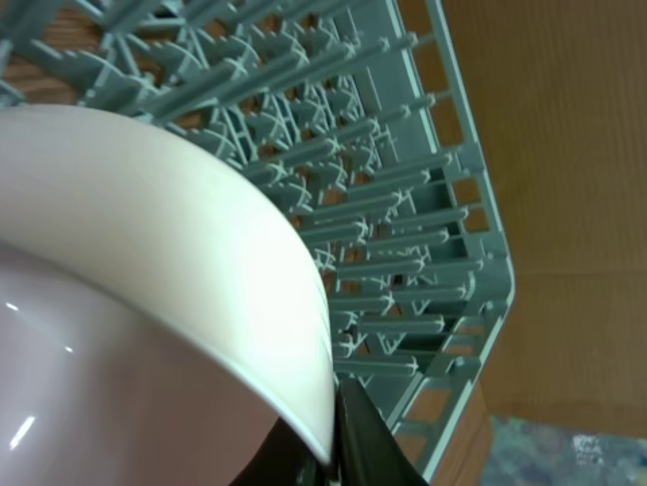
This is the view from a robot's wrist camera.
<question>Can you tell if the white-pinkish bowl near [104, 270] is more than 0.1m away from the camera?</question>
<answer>no</answer>
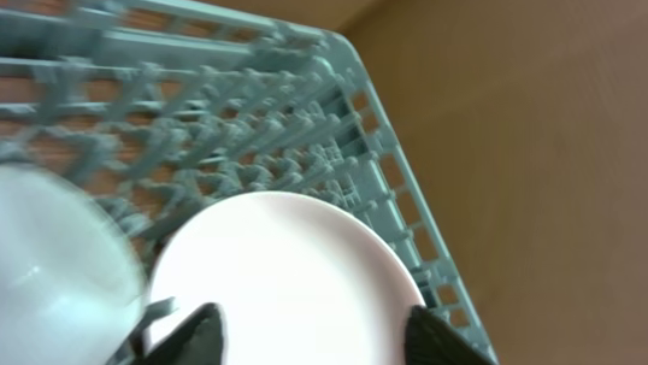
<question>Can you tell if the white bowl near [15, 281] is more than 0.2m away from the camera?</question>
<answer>no</answer>
